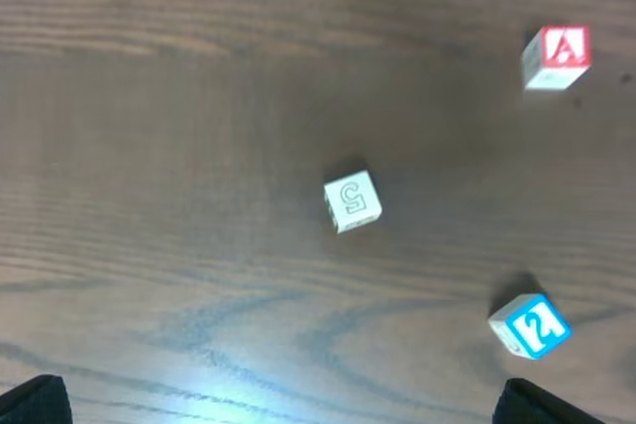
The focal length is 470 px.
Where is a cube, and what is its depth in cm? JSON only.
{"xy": [556, 52], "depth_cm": 30.4}
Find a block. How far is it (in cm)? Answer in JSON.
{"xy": [351, 199], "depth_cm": 30.3}
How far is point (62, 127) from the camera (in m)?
0.36
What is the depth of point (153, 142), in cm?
35.4
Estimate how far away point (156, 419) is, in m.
0.32
